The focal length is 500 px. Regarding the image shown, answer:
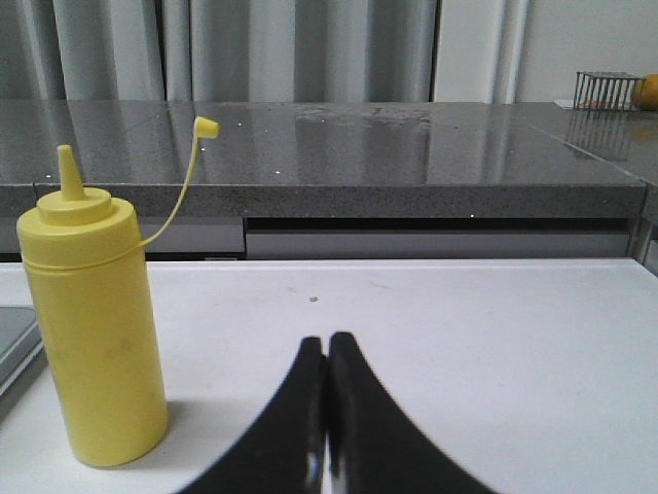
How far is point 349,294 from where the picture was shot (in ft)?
1.727

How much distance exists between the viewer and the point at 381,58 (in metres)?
1.125

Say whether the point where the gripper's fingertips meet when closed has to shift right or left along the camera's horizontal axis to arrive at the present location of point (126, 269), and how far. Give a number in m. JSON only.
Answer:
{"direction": "left", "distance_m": 0.115}

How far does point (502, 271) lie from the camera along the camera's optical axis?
574 mm

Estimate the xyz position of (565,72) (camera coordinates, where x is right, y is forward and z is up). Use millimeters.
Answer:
(528, 1122, 357)

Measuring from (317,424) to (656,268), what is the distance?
0.617 metres

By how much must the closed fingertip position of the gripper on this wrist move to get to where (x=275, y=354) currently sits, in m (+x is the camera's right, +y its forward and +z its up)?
(-0.046, 0.318, -0.070)

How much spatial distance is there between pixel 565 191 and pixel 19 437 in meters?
0.555

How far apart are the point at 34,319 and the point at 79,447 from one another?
0.470 feet

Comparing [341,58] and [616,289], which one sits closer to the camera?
[616,289]

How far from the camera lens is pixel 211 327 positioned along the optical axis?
0.472 metres

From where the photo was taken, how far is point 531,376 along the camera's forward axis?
1.345 ft

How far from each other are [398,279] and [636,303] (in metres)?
0.238

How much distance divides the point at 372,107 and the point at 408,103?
97 millimetres

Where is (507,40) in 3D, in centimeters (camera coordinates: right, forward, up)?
(38.5, 108.1, 41.1)

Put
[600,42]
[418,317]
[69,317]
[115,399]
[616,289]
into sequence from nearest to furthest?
[69,317] < [115,399] < [418,317] < [616,289] < [600,42]

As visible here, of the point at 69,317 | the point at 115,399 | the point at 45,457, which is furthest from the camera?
the point at 45,457

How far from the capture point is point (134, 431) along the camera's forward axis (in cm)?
32.2

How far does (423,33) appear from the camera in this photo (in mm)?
1075

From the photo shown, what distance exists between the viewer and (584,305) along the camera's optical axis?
0.511m

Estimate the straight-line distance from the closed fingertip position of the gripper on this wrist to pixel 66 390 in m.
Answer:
0.251

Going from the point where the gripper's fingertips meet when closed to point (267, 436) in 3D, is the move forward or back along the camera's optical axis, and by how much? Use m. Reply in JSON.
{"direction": "back", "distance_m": 0.043}

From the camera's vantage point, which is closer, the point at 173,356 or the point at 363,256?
the point at 173,356

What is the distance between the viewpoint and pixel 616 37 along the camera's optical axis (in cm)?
109.8

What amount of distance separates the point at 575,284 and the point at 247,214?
0.365 m

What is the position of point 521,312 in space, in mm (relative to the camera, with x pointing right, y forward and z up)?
(191, 496, -75)

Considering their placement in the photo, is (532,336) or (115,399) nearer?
(115,399)
